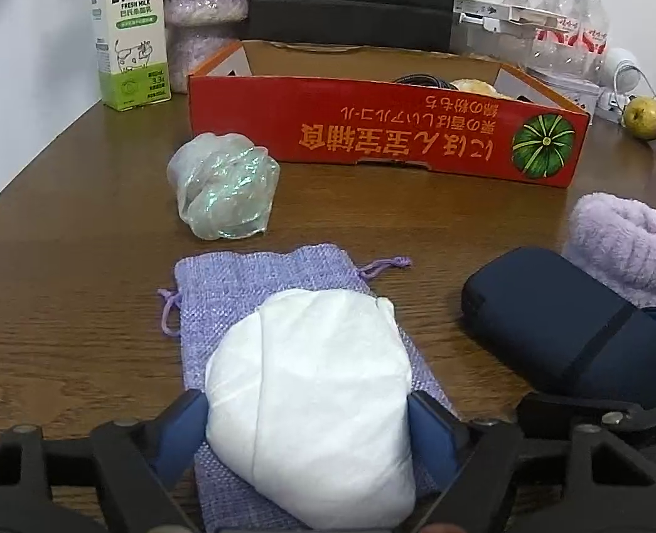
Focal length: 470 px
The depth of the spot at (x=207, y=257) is 227 mm.
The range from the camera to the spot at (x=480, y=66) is 519 mm.
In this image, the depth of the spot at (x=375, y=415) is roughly 137 mm.
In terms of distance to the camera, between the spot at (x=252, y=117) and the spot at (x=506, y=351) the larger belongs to the spot at (x=252, y=117).
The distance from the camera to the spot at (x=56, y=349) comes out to 186 mm.
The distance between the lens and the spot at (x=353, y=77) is 534 mm.
